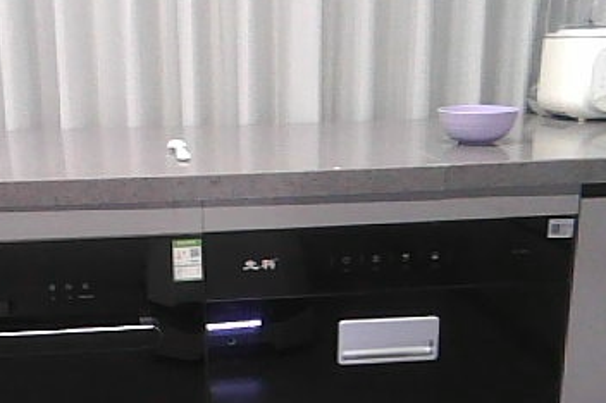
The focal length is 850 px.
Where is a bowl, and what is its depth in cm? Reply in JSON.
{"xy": [467, 123], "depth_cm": 140.9}
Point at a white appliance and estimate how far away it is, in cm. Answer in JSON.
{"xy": [601, 62], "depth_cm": 166.1}
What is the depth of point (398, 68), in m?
1.860
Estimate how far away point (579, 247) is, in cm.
133.2
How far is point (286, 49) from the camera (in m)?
1.829
